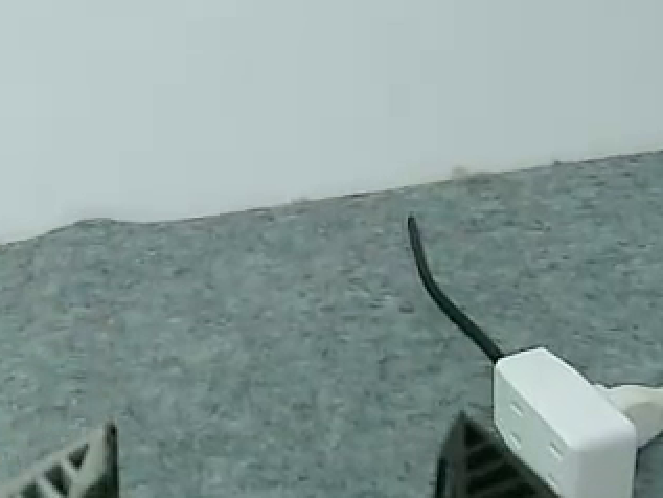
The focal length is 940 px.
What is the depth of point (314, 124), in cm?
43.9
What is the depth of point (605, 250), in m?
0.39
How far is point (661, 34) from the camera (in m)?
0.41
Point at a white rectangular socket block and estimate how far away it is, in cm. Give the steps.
Location: (557, 421)
Edge pixels: (497, 361), (630, 495)
Size in pixels = sqrt((630 - 497)^2 + (495 - 361)^2) = 189 px
Actual size: about 5.3 cm
Distance from the camera = focal length * actual size / size in pixels = 940 * 5.3 / 189 = 26.4 cm
